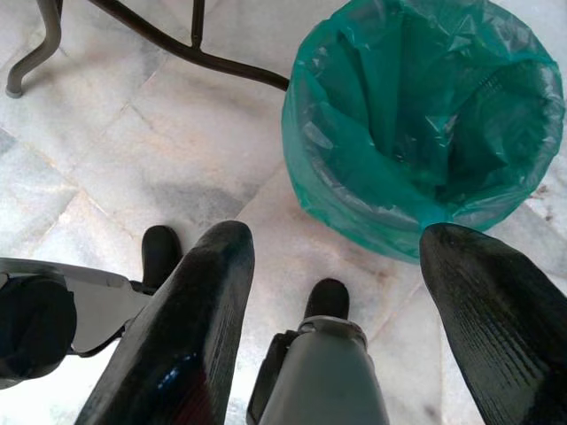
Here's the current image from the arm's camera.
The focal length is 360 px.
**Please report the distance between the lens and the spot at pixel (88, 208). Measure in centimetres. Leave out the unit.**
67.8

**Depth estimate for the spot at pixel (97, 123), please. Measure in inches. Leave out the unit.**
27.5

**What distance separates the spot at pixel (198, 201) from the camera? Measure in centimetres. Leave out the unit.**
66.2

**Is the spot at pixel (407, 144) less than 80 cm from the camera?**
yep

